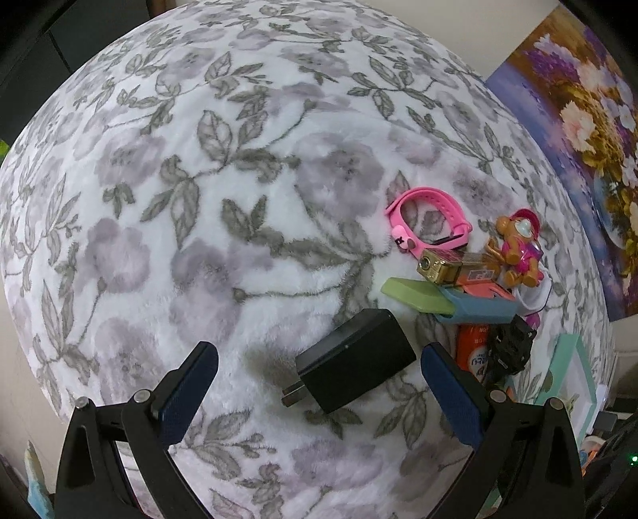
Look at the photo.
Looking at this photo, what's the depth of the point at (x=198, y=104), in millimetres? Roughly 147 mm.
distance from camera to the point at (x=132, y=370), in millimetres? 116 mm.
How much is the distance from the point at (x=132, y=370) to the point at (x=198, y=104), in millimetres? Just about 204 mm.
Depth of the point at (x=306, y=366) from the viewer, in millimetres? 104 mm, roughly.
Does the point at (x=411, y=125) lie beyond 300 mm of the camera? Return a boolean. false
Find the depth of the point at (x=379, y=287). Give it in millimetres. It's about 150 mm away.
